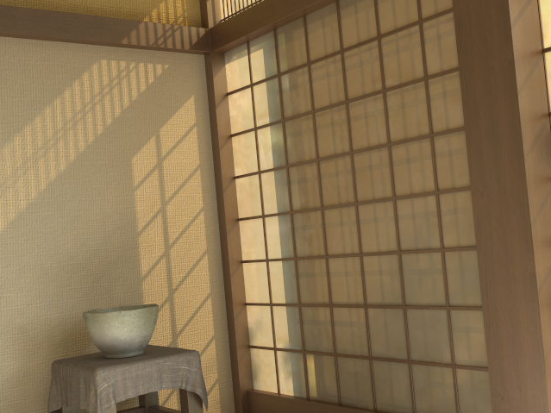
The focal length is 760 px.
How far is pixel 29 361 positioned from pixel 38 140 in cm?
112

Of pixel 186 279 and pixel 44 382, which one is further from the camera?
pixel 186 279

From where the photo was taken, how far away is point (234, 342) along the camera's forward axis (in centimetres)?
445

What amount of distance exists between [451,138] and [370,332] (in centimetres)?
104

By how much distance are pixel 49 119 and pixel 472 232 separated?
2208mm

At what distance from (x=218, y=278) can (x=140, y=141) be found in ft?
3.00

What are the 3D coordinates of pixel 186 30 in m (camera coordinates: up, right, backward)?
(1.02, -0.51, -4.44)

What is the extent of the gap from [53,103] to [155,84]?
2.05 ft

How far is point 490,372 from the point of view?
9.90 feet

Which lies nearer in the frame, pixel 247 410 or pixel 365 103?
pixel 365 103

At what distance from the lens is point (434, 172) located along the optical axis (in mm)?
3317

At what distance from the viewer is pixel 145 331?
141 inches

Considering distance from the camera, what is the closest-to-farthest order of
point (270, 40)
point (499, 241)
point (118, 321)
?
point (499, 241) → point (118, 321) → point (270, 40)

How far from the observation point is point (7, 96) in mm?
3842

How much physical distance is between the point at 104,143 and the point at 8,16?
2.62 ft

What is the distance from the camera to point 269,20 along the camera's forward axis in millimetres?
4066

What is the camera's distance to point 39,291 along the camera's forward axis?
3848 mm

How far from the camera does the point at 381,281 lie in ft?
11.8

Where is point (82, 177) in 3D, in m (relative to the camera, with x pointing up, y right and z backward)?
(0.15, -1.02, -4.04)

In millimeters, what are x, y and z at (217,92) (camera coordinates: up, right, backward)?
(671, -341, -4520)

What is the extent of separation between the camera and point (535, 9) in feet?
9.80

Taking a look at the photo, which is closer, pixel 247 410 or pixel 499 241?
pixel 499 241

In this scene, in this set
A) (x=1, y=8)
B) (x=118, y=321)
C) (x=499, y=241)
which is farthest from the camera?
(x=1, y=8)
